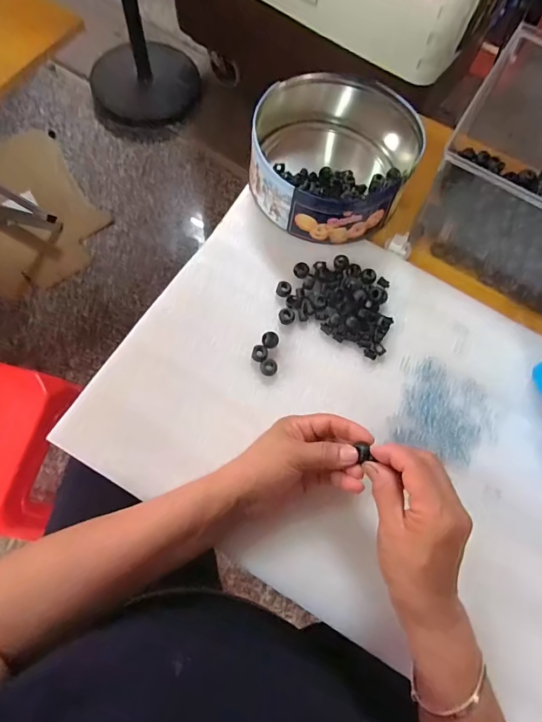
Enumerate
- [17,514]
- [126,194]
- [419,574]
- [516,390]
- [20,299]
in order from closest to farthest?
[419,574] → [516,390] → [17,514] → [20,299] → [126,194]

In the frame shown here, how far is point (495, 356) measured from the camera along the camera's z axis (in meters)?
0.452

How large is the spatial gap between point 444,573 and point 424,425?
0.159 metres

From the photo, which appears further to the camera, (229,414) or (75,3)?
(75,3)

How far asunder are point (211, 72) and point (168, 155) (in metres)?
0.238

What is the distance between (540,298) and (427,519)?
0.328 m

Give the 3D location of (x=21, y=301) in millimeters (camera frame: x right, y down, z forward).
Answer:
(-596, -141, 984)

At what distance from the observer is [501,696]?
37.0 cm

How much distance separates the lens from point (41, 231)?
105.6cm

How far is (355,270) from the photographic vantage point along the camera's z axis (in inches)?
18.37

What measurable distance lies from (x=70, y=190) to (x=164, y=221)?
274mm

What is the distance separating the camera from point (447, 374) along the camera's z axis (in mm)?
442

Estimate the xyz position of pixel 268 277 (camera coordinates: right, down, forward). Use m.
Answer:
(-0.003, -0.095, 0.467)

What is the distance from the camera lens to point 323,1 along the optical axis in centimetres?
82.1

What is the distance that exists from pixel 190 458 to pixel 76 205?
961 millimetres

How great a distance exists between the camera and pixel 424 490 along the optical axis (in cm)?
29.5

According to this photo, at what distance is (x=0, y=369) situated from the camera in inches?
25.45

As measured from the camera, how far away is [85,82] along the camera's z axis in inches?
48.96

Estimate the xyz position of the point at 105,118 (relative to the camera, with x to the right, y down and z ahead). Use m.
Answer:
(-0.490, -0.719, 1.218)

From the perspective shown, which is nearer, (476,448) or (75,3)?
(476,448)

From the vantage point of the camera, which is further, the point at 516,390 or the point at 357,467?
the point at 516,390

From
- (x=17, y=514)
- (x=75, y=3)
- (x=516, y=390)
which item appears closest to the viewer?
(x=516, y=390)

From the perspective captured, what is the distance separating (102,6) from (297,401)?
6.955 feet
